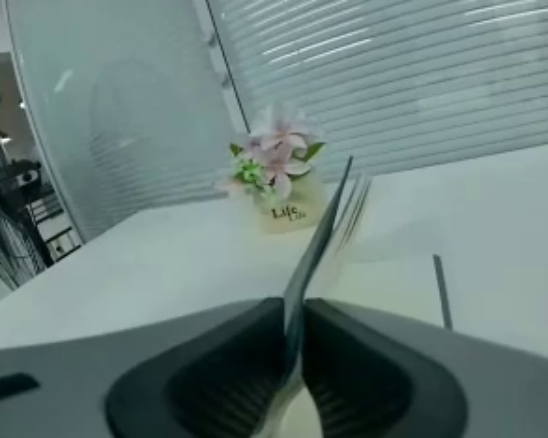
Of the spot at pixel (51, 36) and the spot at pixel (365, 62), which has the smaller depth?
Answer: the spot at pixel (365, 62)
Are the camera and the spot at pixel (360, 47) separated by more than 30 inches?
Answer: no
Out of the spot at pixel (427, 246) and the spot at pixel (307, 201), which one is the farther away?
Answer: the spot at pixel (307, 201)
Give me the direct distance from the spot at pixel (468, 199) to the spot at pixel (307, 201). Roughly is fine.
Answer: 9 inches
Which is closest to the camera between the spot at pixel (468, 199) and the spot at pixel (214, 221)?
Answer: the spot at pixel (468, 199)
